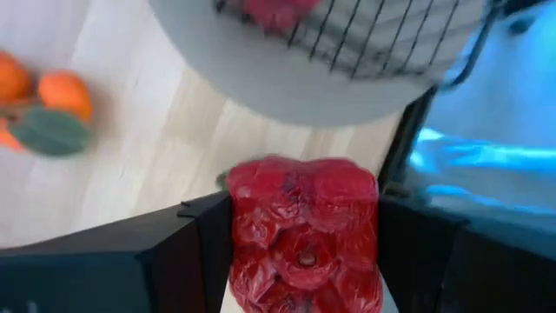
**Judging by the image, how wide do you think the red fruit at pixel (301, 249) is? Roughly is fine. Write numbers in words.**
two centimetres

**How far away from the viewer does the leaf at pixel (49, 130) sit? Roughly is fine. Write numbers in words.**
twenty-two centimetres

